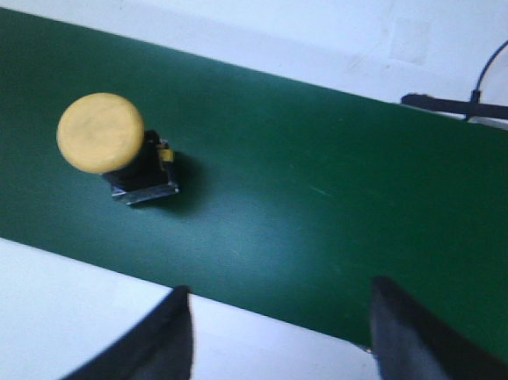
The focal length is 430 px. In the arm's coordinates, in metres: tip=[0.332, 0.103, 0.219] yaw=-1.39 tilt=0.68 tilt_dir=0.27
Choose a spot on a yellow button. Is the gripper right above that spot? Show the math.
Yellow button: pixel (100, 132)
Going straight down, the gripper lands at: (301, 327)
Gap right in the picture: about -0.081 m
Gap up in the picture: about 0.083 m
Picture right, in the arm's axes = (cos(yaw), sin(yaw)) = (cos(-1.39), sin(-1.39)) = (0.180, -0.984)
Picture up, in the arm's axes = (-sin(yaw), cos(yaw)) = (0.984, 0.180)
Move = gap right * picture right + gap up * picture up = -0.081 * (0.180, -0.984) + 0.083 * (0.984, 0.180) = (0.067, 0.095) m
Goal = tip + move = (0.332, 0.103) + (0.067, 0.095) = (0.399, 0.198) m
Length of the move = sqrt(0.067^2 + 0.095^2) = 0.116 m
Lined up (within 0.02 m)? 0.116 >= 0.02, so no
